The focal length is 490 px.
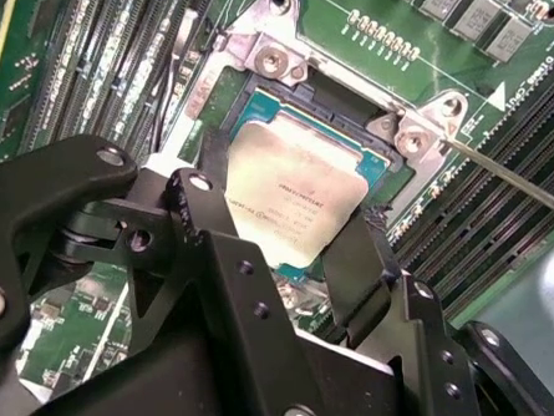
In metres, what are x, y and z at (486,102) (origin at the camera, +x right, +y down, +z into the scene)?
(0.058, -0.029, 0.140)

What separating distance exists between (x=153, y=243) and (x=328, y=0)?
75 millimetres

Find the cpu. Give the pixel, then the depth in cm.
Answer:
[300,177], 14.4 cm

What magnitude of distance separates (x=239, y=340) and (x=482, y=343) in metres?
0.066

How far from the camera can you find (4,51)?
0.335 ft

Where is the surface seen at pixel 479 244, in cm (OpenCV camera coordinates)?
(6.7, 1.2, 16.6)

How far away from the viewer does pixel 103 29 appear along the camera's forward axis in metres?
0.128

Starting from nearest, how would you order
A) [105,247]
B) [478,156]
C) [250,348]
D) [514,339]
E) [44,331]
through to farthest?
[250,348] → [105,247] → [478,156] → [514,339] → [44,331]

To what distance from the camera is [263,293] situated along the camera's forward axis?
8.1cm

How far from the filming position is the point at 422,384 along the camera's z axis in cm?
8.5

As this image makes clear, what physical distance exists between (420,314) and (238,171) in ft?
0.214

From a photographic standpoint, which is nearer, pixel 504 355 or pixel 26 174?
pixel 26 174

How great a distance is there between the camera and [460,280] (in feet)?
0.571

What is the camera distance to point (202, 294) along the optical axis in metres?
0.083

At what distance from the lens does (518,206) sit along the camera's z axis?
157 mm

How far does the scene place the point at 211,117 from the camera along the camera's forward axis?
142 millimetres

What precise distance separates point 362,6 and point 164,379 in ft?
0.338
